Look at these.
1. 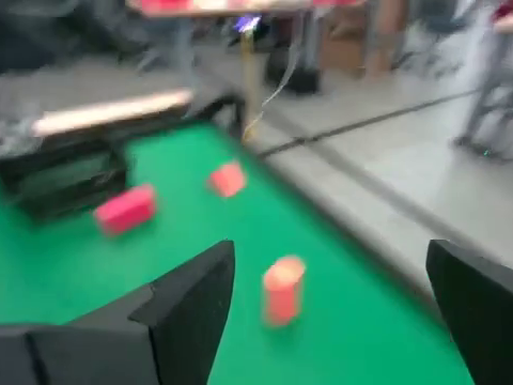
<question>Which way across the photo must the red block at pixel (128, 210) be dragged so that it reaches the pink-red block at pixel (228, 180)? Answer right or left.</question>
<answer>right</answer>
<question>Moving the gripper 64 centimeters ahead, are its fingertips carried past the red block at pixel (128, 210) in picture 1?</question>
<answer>yes</answer>
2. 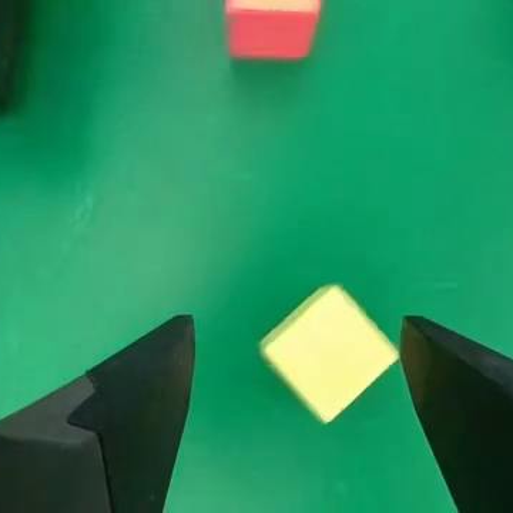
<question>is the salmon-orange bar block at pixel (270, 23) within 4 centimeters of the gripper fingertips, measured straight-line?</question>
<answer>no</answer>
